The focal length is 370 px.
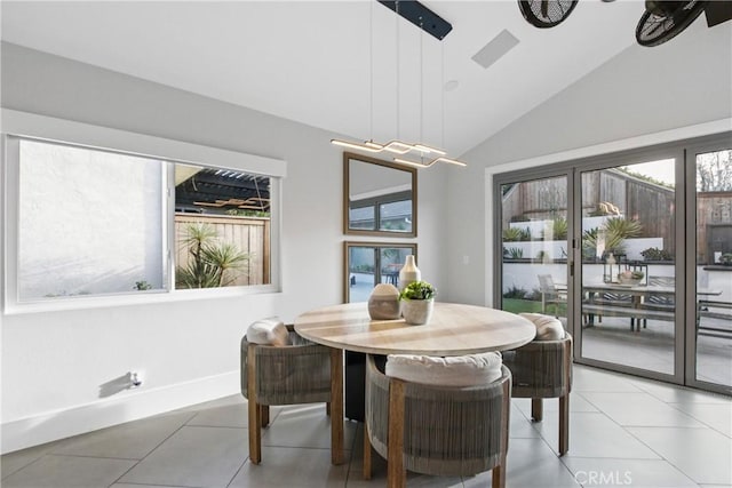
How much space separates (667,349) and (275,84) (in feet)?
13.5

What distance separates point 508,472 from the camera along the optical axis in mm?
1947

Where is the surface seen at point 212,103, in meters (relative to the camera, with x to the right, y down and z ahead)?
(-1.24, -1.13, 2.96)

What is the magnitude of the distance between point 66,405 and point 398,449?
2.20 m

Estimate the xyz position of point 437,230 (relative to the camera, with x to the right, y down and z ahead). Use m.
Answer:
(0.95, -0.18, 4.89)

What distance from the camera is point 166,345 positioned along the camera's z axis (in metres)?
2.74

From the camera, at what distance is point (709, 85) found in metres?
2.94

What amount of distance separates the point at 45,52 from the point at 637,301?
4987 millimetres

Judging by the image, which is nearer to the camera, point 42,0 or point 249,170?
point 42,0

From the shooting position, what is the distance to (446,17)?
2758 millimetres

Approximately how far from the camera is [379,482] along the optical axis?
1848mm

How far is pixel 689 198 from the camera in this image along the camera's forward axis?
312 cm

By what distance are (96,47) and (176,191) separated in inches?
40.4

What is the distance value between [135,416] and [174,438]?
1.59 ft

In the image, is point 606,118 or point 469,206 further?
point 469,206

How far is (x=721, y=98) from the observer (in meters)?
2.89

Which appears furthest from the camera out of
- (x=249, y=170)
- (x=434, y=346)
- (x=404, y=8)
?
(x=249, y=170)

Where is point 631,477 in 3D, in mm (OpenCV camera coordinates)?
(1362, 1195, 1891)

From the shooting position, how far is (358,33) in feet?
8.93

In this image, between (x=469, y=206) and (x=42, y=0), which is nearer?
(x=42, y=0)

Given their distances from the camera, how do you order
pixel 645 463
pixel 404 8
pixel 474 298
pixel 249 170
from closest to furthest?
pixel 645 463 < pixel 404 8 < pixel 249 170 < pixel 474 298

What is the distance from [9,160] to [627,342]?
16.6 feet

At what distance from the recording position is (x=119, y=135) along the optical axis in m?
2.50
